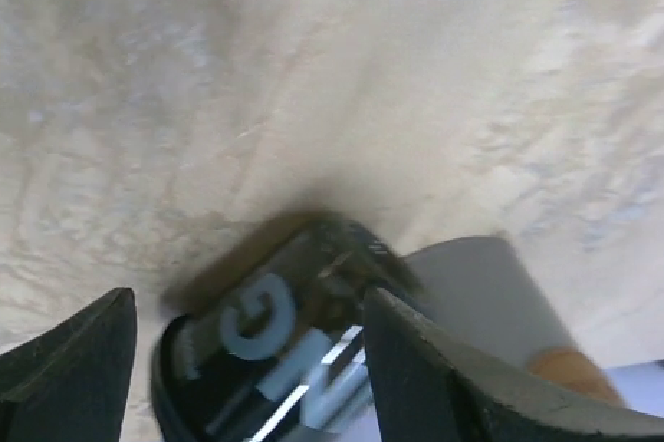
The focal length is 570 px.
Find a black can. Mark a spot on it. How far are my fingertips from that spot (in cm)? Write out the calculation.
Where the fingertips would meet: at (249, 296), depth ≈ 14.9 cm
Black can: at (260, 381), depth ≈ 20.0 cm
Forward = object depth - fingertip depth = 20.0 - 14.9 = 5.1 cm
Right of the fingertips ≈ 0.4 cm
Down from the fingertips ≈ 3.6 cm
Total distance = √(forward² + right² + down²) = √(5.1² + 0.4² + 3.6²) = 6.3 cm
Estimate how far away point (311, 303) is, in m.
0.197
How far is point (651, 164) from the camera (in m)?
0.275
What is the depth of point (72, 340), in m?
0.102
